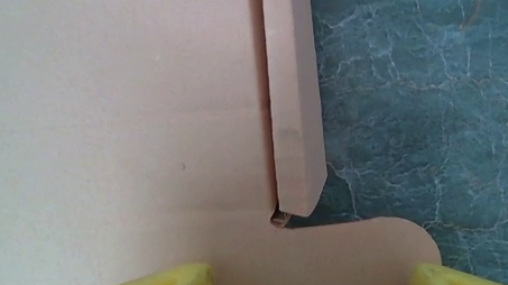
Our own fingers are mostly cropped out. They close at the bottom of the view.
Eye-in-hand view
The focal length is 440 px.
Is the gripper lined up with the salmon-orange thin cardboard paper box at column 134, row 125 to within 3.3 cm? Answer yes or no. No
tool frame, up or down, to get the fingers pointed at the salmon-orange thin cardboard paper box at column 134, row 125 Up
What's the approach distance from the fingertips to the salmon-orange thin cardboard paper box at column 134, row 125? 0.025 m
